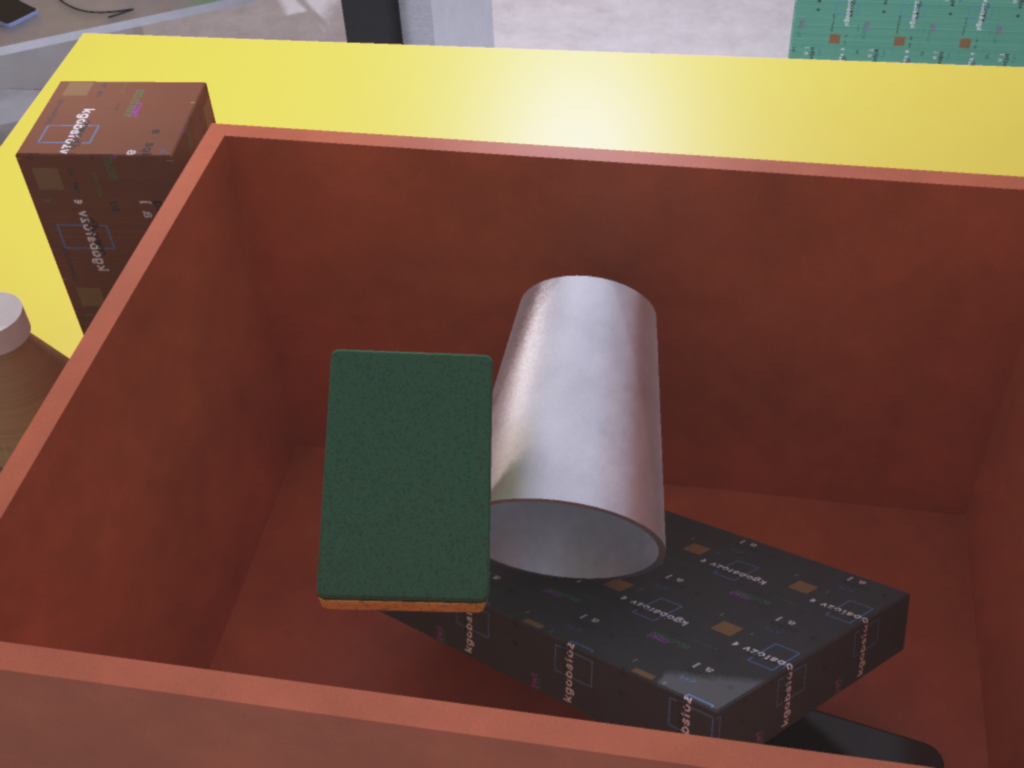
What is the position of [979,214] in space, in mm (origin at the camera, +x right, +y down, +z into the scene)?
(205, -74, 558)

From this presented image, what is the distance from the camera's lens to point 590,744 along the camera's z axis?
1.210 feet

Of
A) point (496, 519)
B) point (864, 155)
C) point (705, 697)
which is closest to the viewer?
point (705, 697)

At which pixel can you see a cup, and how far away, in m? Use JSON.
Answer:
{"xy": [578, 435], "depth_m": 0.504}

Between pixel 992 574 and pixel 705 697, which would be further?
pixel 992 574

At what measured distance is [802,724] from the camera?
0.601 m

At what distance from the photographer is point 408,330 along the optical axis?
2.199 ft

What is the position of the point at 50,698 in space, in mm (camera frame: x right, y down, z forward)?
(-146, 100, 403)

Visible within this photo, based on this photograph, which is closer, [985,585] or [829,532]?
[985,585]

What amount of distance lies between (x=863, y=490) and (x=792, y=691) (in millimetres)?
224

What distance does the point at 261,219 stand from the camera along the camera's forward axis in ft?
2.078

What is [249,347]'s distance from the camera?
0.659 metres

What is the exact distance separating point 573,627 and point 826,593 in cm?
11.8

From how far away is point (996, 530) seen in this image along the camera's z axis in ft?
2.033

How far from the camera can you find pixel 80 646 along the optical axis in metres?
0.506

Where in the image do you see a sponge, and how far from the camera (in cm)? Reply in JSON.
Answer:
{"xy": [407, 482], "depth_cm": 47.3}

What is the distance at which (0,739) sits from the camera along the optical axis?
43.1 centimetres

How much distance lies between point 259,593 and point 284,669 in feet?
0.168

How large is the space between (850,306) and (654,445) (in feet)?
0.477
